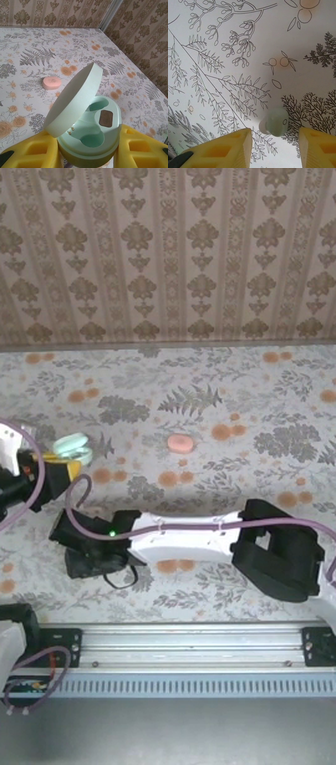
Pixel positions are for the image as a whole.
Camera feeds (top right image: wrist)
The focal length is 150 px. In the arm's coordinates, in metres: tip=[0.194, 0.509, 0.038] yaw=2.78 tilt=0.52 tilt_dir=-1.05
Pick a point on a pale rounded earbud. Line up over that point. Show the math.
Pale rounded earbud: at (274, 122)
Spot straight below the gripper: (280, 127)
Gap right in the image: about -0.004 m
Gap up in the image: about 0.003 m
Image right, in the arm's axes = (cos(yaw), sin(yaw)) = (cos(2.78), sin(2.78)) = (-0.935, 0.354)
Image up, in the arm's axes = (-sin(yaw), cos(yaw)) = (-0.354, -0.935)
Move = gap right * image right + gap up * image up = -0.004 * (-0.935, 0.354) + 0.003 * (-0.354, -0.935) = (0.003, -0.004) m
Target = tip + move = (0.194, 0.509) + (0.003, -0.004) = (0.197, 0.505) m
Length of the move = sqrt(0.003^2 + (-0.004)^2) = 0.005 m
Lined up to begin with (within 0.02 m)? 0.005 < 0.02, so yes
